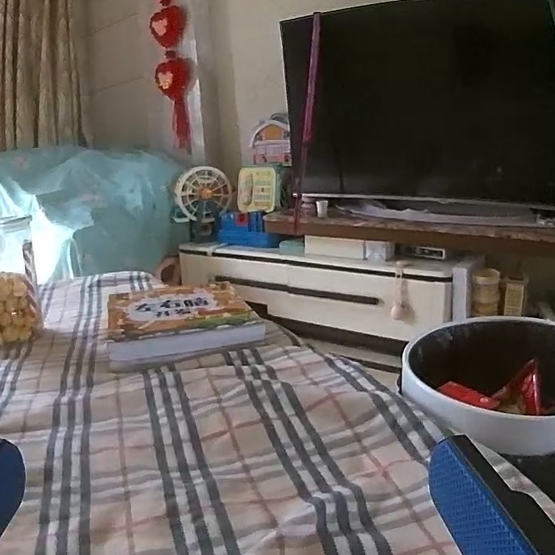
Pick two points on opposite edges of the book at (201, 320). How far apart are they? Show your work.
True size ≈ 15.5 cm
Edge pixels: (107, 333), (255, 313)
Size in pixels = sqrt((255 - 107)^2 + (333 - 313)^2) = 149 px
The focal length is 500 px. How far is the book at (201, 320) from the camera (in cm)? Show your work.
Distance = focal length * true size / size in pixels = 500 * 15.5 / 149 = 52.0 cm
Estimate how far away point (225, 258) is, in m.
1.964
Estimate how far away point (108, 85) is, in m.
2.739
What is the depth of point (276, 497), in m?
0.276
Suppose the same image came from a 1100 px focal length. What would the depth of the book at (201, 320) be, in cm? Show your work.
Distance = focal length * true size / size in pixels = 1100 * 15.5 / 149 = 114.4 cm
